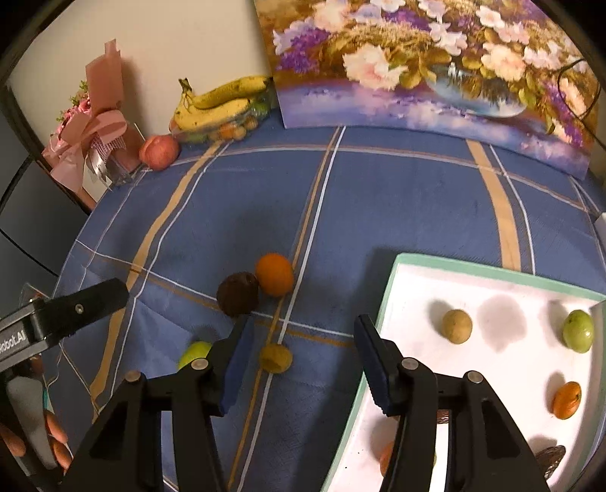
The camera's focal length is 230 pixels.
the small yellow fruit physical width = 24 millimetres
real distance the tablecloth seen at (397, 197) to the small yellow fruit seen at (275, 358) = 189 millimetres
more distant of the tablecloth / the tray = the tablecloth
